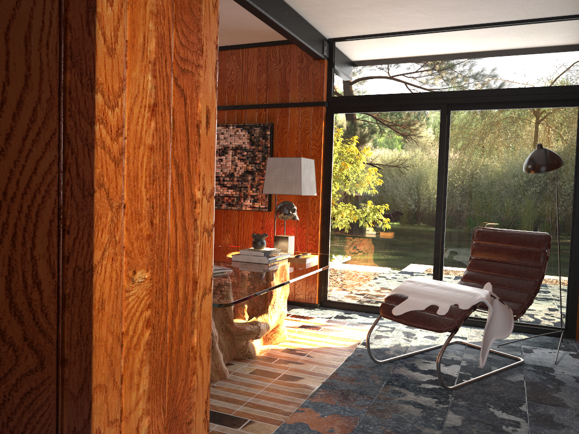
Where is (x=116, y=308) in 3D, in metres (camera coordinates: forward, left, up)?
(0.79, 0.27, -0.14)

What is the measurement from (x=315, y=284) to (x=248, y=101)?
1944mm

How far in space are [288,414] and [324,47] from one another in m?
3.36

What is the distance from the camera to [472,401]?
2749 millimetres

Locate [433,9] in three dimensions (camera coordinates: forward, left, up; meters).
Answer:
(3.94, -1.13, 1.63)

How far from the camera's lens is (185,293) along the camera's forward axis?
3.15ft

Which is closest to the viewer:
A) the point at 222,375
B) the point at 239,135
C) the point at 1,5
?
the point at 1,5

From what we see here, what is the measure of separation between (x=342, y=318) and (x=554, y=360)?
169 cm

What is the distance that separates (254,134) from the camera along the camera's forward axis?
496 centimetres

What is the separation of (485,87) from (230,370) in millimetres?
3096

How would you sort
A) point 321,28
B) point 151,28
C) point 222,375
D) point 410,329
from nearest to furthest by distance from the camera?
point 151,28
point 222,375
point 410,329
point 321,28

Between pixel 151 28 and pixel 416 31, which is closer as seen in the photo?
pixel 151 28

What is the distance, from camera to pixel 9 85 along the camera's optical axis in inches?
23.6

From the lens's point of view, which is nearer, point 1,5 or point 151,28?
point 1,5

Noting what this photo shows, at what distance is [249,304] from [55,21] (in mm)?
2969

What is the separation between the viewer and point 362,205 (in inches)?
185

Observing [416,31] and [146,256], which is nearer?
[146,256]

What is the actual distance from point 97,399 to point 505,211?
4104mm

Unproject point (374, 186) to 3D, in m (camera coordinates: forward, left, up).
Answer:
(4.65, -0.79, 0.29)

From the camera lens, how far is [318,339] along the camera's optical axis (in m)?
3.81

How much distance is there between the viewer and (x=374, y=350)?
3596mm

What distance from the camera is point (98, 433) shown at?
2.50 ft

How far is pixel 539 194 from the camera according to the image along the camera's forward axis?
13.6ft
